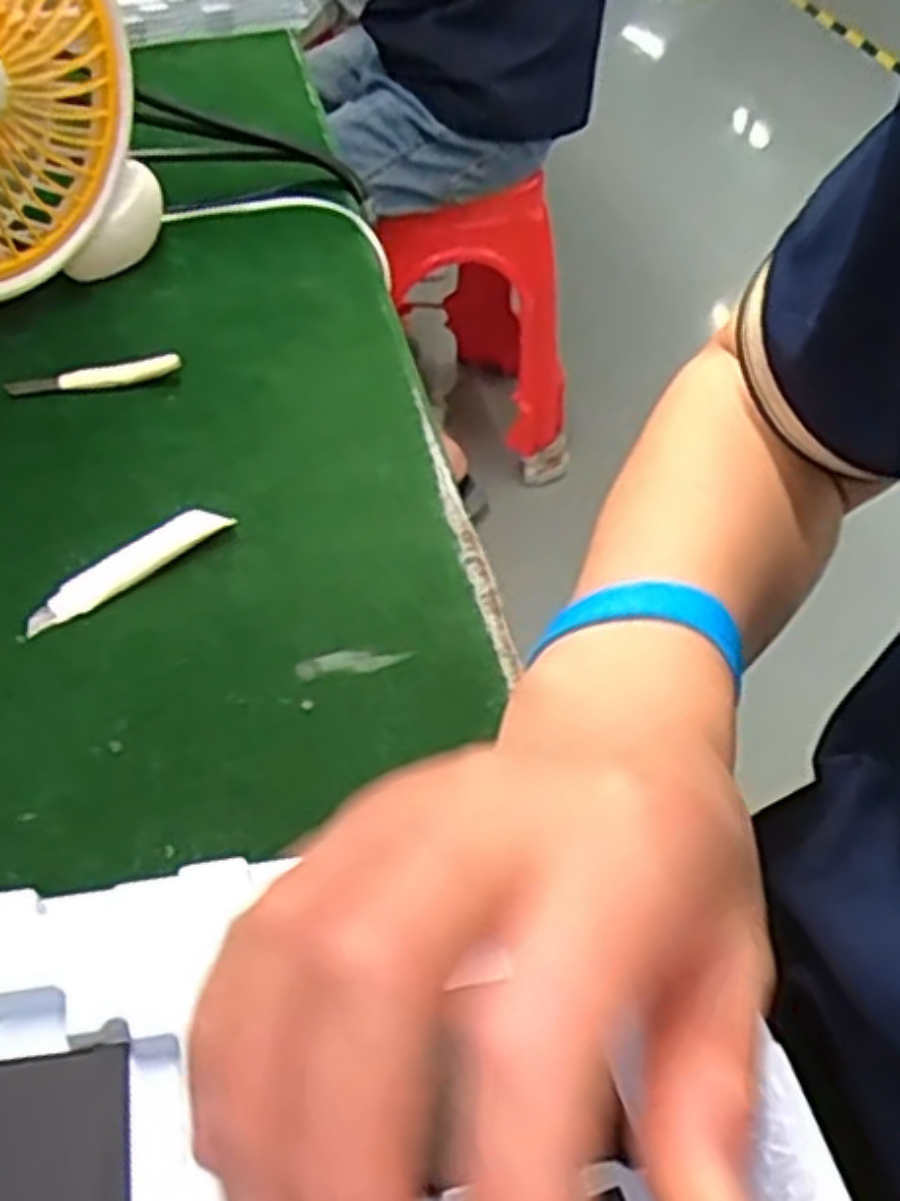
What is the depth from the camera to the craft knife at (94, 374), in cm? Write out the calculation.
Edge pixels: (9, 395), (182, 364)
Physical span across the line of sight ≈ 8.7 cm
Span in pixels = √((182 − 9)² + (395 − 364)²) = 176 px
Focal length ≈ 1120 px
Depth = focal length × physical span / span in pixels = 1120 × 8.7 / 176 = 55.4 cm
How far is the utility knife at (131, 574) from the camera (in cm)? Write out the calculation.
Edge pixels: (25, 637), (226, 516)
Physical span across the line of sight ≈ 9.4 cm
Span in pixels = √((226 − 25)² + (637 − 516)²) = 235 px
Depth = focal length × physical span / span in pixels = 1120 × 9.4 / 235 = 44.8 cm
